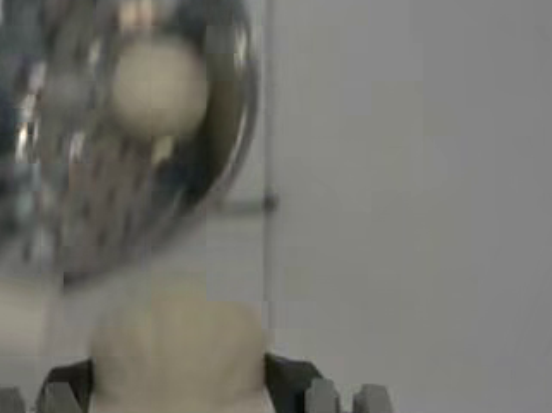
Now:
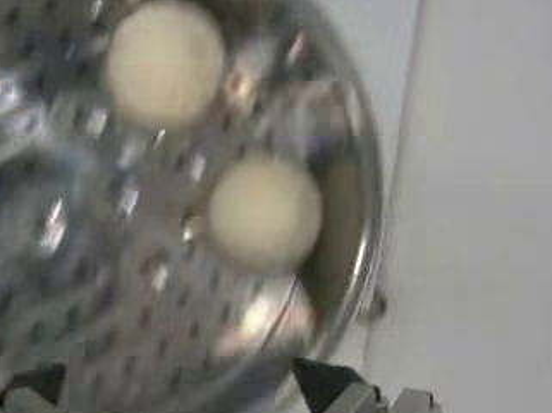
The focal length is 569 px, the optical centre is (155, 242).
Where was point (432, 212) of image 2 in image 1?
[303, 119]
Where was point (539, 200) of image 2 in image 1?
[386, 99]
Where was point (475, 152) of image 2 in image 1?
[331, 63]
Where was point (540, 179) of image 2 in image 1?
[385, 82]
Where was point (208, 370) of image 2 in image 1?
[129, 229]
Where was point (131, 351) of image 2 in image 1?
[56, 215]
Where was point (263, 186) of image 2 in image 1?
[157, 57]
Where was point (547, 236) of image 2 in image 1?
[397, 128]
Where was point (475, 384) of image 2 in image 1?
[359, 260]
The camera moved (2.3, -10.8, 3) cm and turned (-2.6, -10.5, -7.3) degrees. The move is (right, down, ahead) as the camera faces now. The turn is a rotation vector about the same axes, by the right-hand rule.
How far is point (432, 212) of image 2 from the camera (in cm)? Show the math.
In image 1: (303, 119)
Lens distortion: small
Without the rotation = (303, 119) rotated by (2.6, 10.5, 7.3) degrees = (441, 110)
Disparity in y = 110 - 212 = -102 px
Pixels from centre = 110 - 242 = -132 px
Depth = (focal length * move down - pixels from centre * move ahead) / disparity = (569 * (-10.8) - (-132) * 3) / (-102) = (-6145.2 - (-396)) / (-102) = -5749.2 / (-102) = 56.4 cm
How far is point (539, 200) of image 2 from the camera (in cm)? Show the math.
In image 1: (386, 99)
Lens distortion: small
Without the rotation = (386, 99) rotated by (2.6, 10.5, 7.3) degrees = (543, 96)
Disparity in y = 96 - 200 = -104 px
Pixels from centre = 96 - 242 = -146 px
Depth = (focal length * move down - pixels from centre * move ahead) / disparity = (569 * (-10.8) - (-146) * 3) / (-104) = (-6145.2 - (-438)) / (-104) = -5707.2 / (-104) = 54.9 cm
